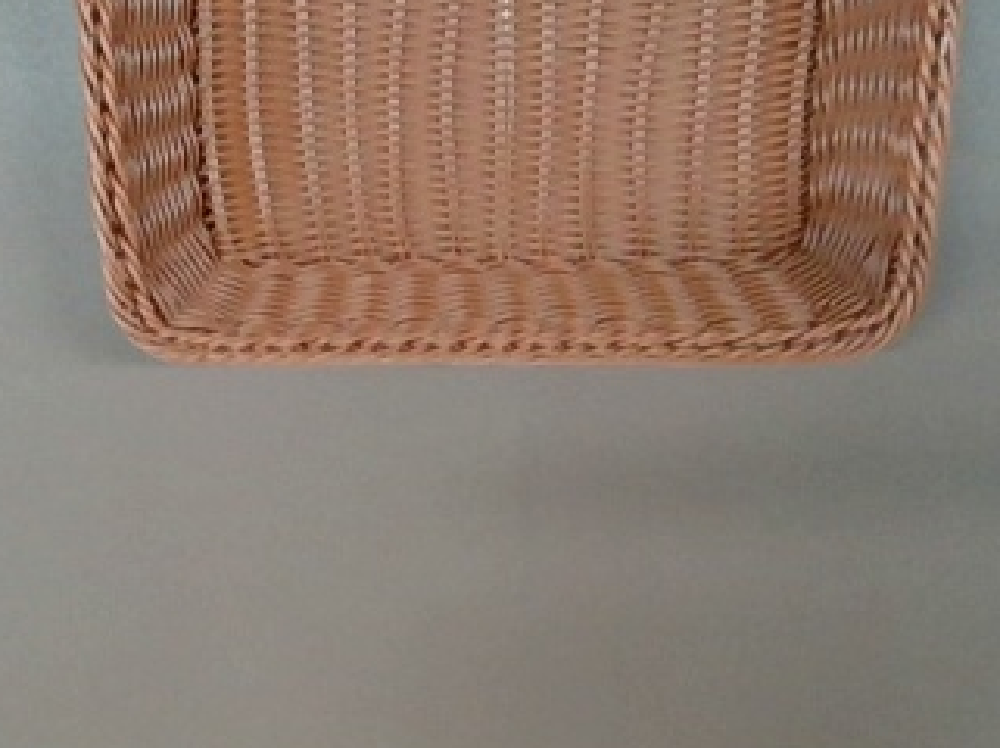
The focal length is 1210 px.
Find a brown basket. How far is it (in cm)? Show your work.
Location: (506, 48)
Opposite edges: (85, 49), (951, 49)
Size in the image = 951 - 85 = 866 px
True size: about 34.1 cm
Depth = focal length * true size / size in the image = 1210 * 34.1 / 866 = 47.6 cm
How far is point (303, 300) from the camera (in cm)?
53.7
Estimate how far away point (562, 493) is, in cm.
59.3
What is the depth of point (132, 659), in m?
0.62
